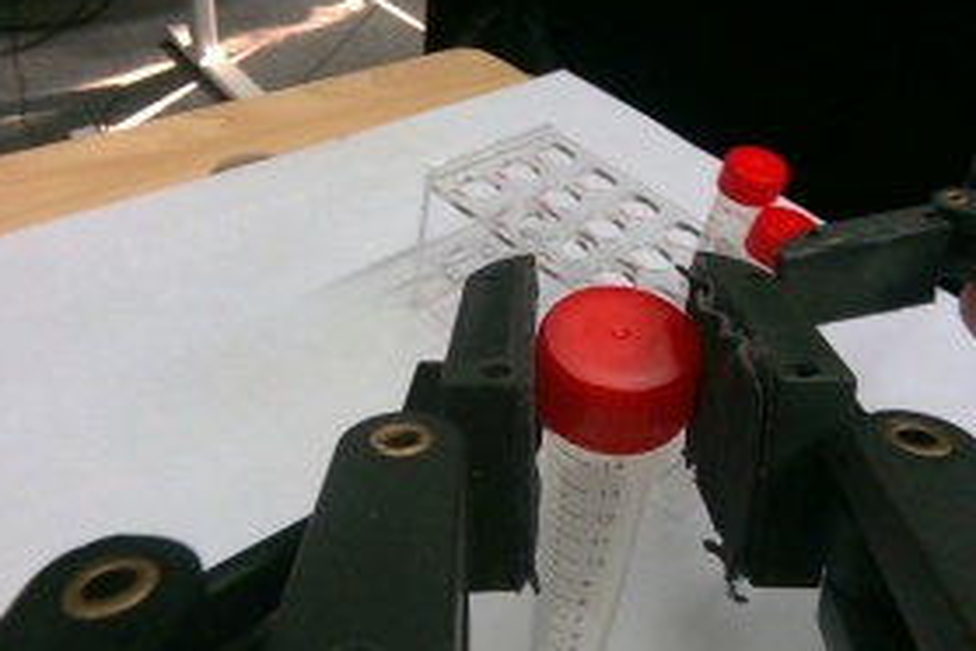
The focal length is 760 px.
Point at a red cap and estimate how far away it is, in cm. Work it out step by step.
Pixel: (617, 337)
Endpoints: (617, 288), (617, 453)
Span in pixels = 453 - 288 = 165 px
Physical span: about 1.9 cm
Distance = focal length * physical span / span in pixels = 760 * 1.9 / 165 = 8.8 cm
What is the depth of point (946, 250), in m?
0.18
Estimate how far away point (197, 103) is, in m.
1.56
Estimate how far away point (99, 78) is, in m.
1.57
